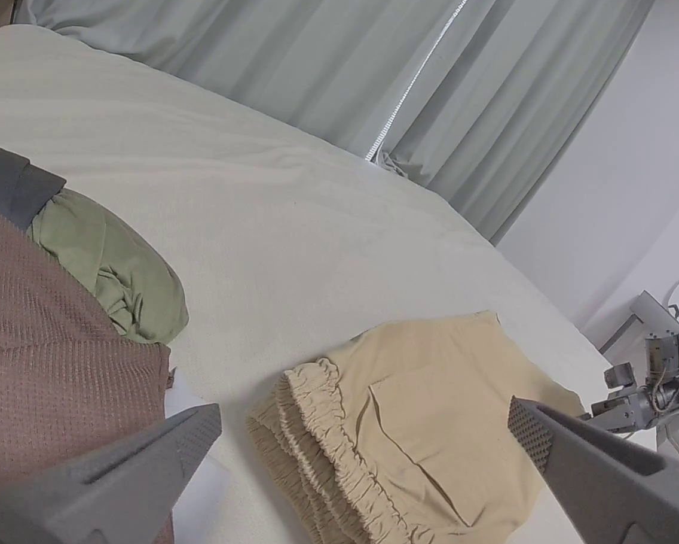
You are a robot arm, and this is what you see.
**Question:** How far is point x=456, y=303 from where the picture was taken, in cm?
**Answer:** 53.2 cm

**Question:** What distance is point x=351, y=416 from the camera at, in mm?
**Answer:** 186 mm

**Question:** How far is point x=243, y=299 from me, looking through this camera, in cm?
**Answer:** 27.9 cm

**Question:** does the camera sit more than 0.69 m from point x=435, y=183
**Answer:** Yes

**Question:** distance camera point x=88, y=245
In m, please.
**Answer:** 0.173 m

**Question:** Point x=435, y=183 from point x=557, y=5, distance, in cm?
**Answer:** 120.1 cm

